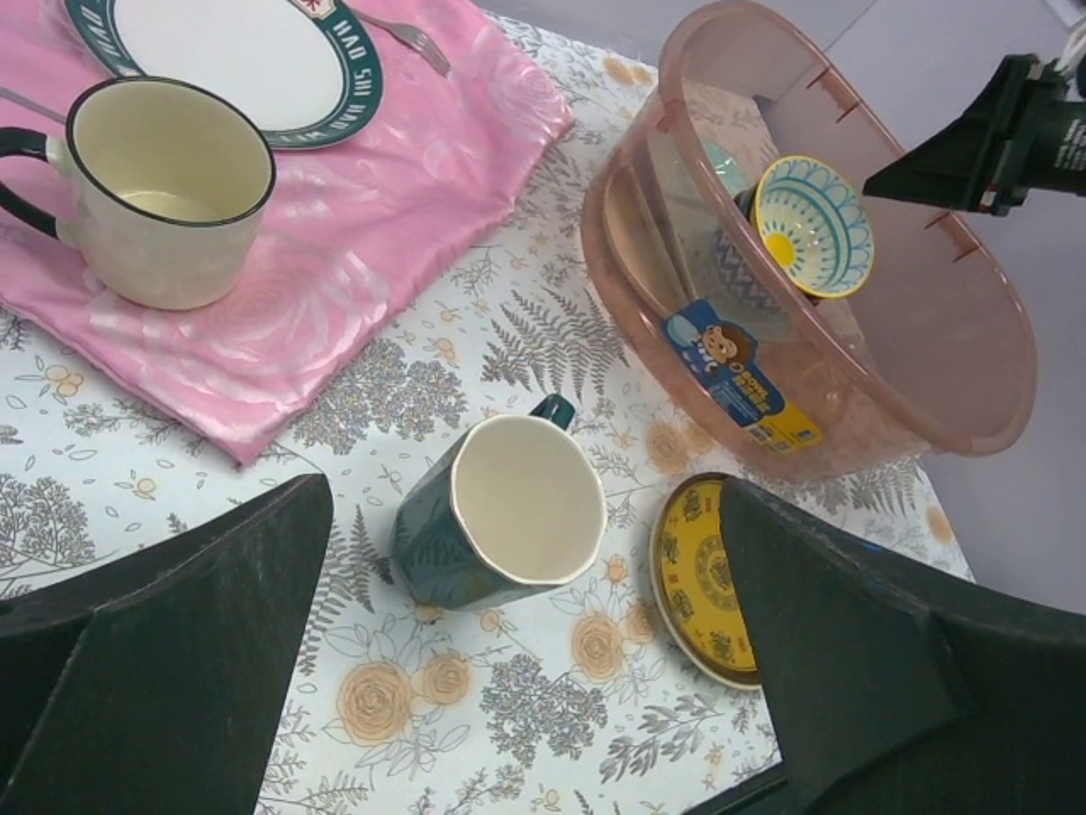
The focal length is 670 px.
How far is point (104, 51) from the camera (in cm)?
39.2
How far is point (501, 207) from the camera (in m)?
0.51
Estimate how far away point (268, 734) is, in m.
0.12
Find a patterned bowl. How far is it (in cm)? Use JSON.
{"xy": [811, 224], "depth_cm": 57.2}
